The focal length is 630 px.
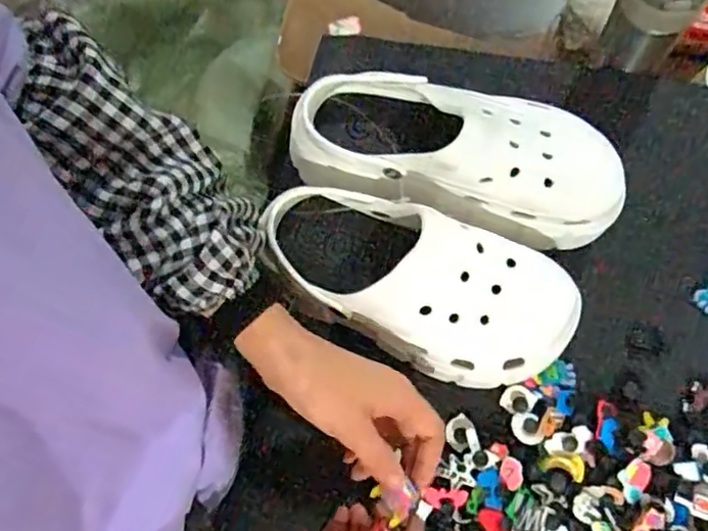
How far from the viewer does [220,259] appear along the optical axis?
0.358m

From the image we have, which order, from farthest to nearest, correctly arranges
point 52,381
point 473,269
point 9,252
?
1. point 473,269
2. point 52,381
3. point 9,252

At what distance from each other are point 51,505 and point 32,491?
0.017 m

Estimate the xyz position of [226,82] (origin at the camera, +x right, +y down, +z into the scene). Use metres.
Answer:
(-0.189, -0.271, 0.938)

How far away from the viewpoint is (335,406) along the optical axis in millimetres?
399

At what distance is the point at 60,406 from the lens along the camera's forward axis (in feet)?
0.901

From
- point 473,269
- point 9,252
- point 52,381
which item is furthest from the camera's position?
point 473,269

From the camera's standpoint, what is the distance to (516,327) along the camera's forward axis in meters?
0.448

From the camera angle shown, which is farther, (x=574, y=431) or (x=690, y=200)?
(x=690, y=200)

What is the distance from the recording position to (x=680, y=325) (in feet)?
1.652

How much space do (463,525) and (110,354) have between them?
29.3cm

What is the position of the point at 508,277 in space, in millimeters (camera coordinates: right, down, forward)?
(109, 8, 447)

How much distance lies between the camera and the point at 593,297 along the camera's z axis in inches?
20.30

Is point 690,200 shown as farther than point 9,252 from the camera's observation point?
Yes

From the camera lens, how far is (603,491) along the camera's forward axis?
45.8 centimetres

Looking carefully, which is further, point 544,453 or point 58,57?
point 544,453

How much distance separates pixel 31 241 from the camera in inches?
9.69

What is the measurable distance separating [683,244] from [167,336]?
41.7cm

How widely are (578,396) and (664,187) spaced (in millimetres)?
198

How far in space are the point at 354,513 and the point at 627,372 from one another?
24.2cm

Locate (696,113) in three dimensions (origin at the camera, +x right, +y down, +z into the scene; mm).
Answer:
(299, -132, 553)

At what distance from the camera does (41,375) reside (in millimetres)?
260

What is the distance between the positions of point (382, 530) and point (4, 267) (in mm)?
279
